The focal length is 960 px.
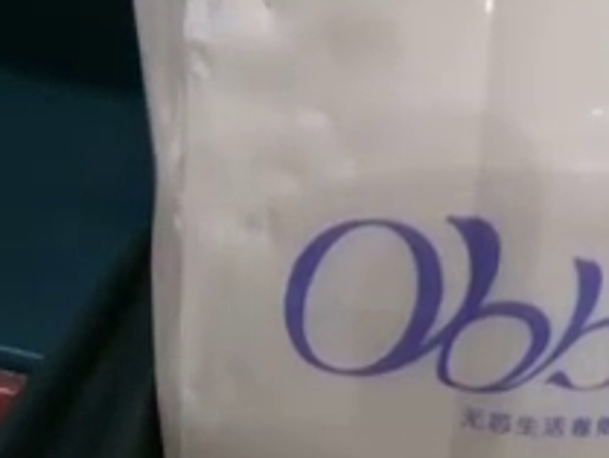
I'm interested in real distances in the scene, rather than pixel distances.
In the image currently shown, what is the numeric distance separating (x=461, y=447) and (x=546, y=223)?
0.021 metres

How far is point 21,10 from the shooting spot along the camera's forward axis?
0.444 meters

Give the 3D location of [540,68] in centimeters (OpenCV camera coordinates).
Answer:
(1.8, -1.2, 7.0)

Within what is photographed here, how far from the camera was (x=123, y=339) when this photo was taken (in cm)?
9.5

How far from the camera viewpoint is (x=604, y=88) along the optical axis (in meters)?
0.070

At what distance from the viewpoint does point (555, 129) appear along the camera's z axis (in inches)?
2.80

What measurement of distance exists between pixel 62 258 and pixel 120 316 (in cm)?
32.0

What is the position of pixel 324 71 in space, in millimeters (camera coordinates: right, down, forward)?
(2, -12, 73)

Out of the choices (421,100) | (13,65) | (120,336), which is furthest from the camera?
(13,65)

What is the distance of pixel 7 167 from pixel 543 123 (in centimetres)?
38.6

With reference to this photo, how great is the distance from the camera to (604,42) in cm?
6.9

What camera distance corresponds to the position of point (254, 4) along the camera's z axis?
73 mm

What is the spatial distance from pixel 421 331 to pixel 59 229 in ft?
1.168

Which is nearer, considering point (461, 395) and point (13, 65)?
point (461, 395)

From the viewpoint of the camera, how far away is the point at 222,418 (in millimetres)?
82

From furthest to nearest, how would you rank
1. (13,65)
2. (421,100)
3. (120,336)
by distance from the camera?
(13,65)
(120,336)
(421,100)

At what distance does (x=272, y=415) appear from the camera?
0.081m

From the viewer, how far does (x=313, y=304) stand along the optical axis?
0.078 metres

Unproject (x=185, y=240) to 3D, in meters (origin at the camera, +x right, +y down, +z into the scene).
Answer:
(-0.010, 0.001, 0.080)

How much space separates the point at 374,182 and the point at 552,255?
1.5cm

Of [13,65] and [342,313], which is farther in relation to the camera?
[13,65]

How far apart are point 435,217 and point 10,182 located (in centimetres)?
37.5

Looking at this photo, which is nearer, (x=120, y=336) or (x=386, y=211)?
(x=386, y=211)
